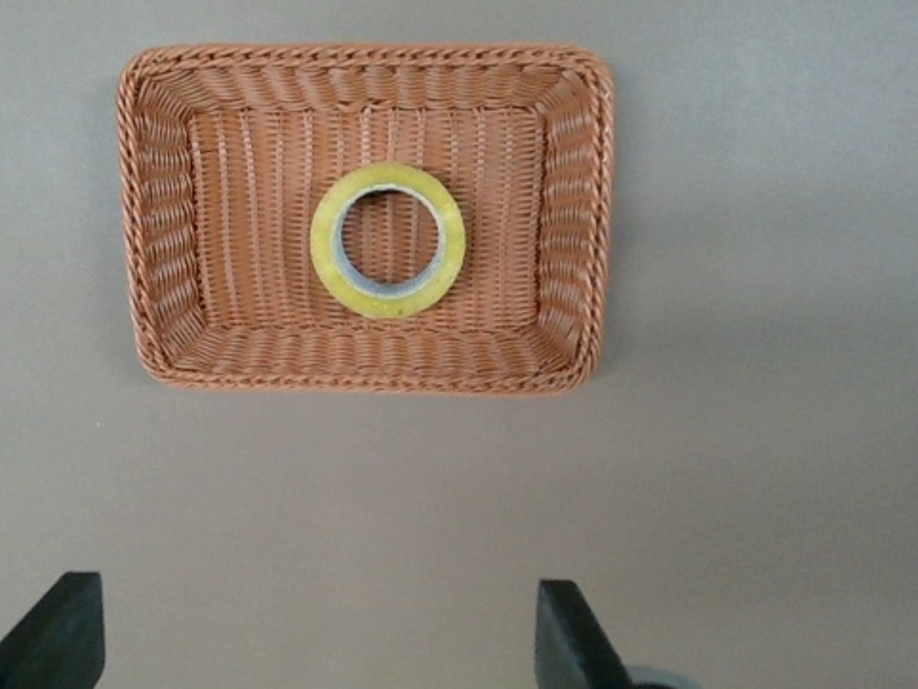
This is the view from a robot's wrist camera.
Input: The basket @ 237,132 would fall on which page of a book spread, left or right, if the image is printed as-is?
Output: left
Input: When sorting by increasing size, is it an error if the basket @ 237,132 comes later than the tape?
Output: no
